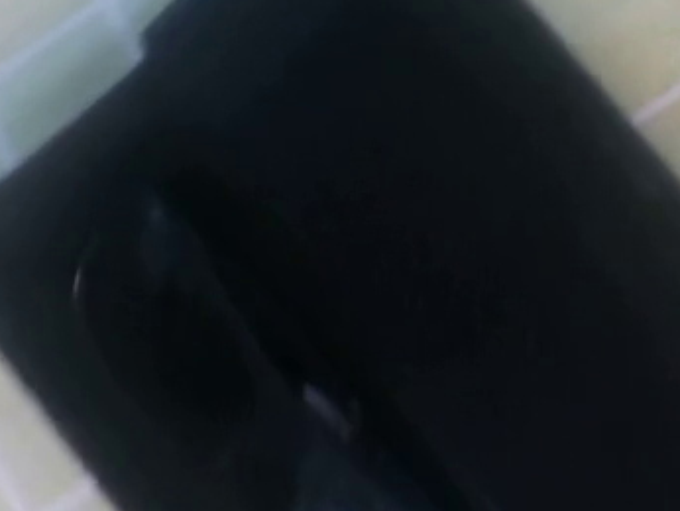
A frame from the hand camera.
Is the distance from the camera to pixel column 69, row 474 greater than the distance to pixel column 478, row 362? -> Yes.
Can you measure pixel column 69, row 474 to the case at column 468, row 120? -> 5.4 inches.
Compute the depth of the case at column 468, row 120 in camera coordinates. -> 10.7 inches.
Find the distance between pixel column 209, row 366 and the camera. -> 10.7 inches.
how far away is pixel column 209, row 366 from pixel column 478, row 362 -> 2.4 inches.
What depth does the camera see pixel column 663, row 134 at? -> 11.8 inches.
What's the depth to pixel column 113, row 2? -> 12.7 inches.
